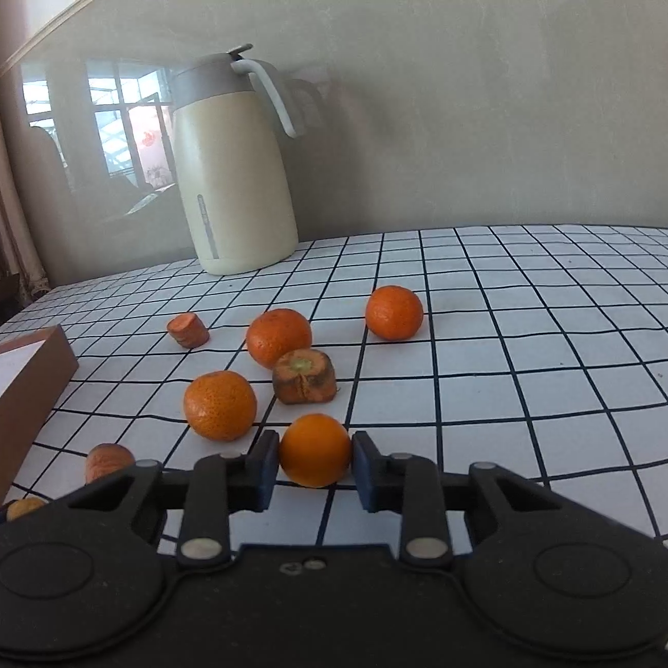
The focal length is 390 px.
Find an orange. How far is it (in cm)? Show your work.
Pixel: (314, 448)
Endpoints: (315, 413), (315, 487)
Apparent size = 487 - 413 = 74 px
True size ~ 2.7 cm
Distance = focal length * true size / apparent size = 390 * 2.7 / 74 = 14.2 cm
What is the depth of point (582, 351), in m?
0.201
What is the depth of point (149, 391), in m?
0.259
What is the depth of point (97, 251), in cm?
63.9
